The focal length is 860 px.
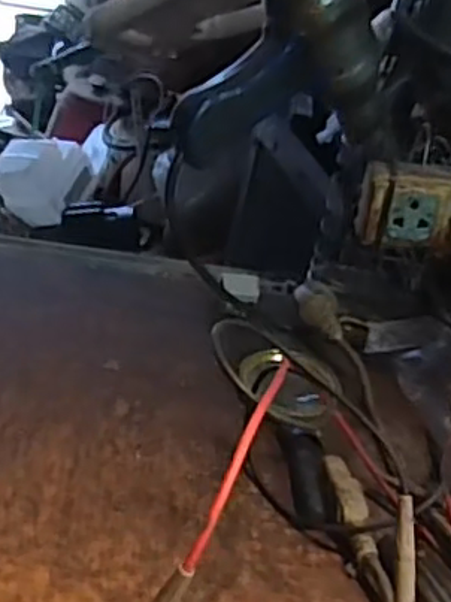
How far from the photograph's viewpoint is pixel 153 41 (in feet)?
6.08

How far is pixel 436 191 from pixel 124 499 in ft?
0.93

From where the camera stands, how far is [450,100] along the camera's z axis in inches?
23.85

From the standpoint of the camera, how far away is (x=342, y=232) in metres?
0.65

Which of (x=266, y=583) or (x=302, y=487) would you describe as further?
(x=302, y=487)

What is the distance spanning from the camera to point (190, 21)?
1.75 meters

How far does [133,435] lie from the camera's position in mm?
511

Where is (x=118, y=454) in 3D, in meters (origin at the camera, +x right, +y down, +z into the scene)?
(-0.062, 0.088, 0.497)

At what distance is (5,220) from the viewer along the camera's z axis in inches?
79.57

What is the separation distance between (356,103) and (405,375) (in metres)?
0.19

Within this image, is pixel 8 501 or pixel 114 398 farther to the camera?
pixel 114 398

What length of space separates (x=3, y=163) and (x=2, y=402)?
1.55 m

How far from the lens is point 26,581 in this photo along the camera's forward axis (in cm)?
41.7

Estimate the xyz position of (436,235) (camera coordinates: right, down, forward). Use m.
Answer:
(0.143, -0.045, 0.583)

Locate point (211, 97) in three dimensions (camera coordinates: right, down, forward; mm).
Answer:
(-9, -124, 521)

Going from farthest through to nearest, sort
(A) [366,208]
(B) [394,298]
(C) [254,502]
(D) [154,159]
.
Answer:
1. (D) [154,159]
2. (B) [394,298]
3. (A) [366,208]
4. (C) [254,502]

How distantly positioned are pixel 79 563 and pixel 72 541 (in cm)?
1.4

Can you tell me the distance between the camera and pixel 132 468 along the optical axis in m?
0.49

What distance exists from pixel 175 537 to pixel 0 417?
0.13 m

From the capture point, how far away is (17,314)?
586mm

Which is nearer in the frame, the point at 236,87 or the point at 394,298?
the point at 236,87

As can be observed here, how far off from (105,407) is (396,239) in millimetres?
226

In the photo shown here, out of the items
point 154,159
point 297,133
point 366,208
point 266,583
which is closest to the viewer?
point 266,583
